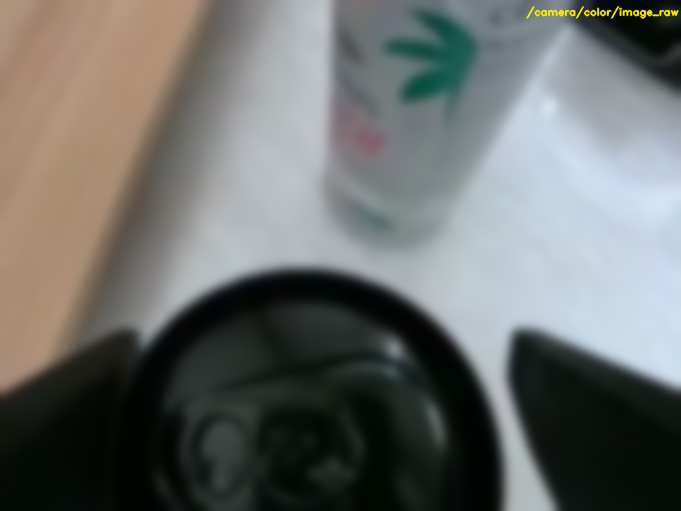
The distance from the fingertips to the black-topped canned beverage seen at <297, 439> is 2.6 cm.
